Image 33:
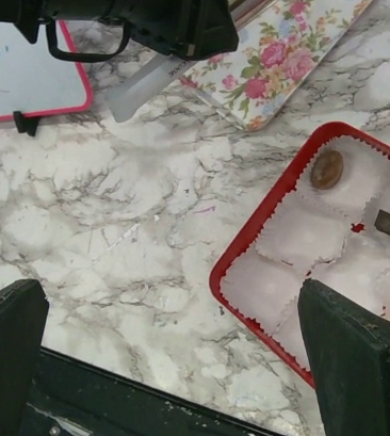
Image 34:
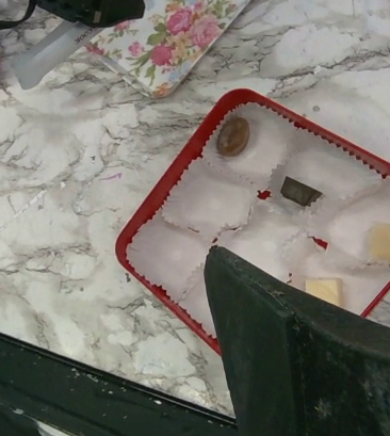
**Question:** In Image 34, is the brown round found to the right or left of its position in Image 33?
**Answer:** left

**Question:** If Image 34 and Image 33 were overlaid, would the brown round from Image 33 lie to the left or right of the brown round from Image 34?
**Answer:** right

